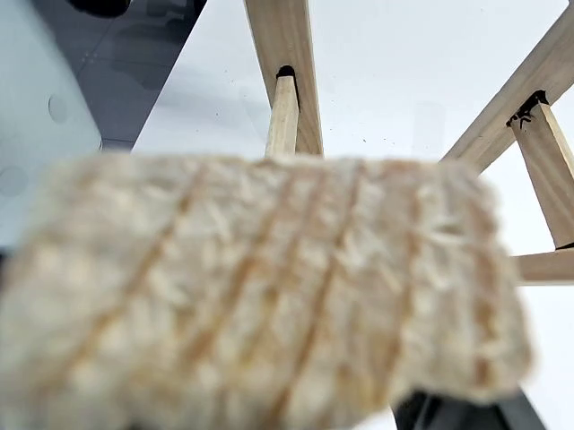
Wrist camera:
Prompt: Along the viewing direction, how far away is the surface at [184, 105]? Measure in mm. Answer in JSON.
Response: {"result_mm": 363}

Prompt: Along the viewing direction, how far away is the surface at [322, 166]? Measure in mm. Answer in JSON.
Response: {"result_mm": 62}

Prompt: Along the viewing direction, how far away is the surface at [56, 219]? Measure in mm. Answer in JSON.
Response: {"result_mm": 61}

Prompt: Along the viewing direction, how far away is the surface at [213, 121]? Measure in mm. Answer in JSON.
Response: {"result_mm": 353}

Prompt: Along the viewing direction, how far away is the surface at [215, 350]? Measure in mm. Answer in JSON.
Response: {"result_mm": 50}

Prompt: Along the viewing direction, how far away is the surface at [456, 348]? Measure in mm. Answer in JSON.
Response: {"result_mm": 53}

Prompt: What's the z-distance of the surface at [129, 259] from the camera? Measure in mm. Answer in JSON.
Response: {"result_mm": 53}

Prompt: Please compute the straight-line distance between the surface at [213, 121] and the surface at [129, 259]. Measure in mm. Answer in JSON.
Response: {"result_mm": 340}

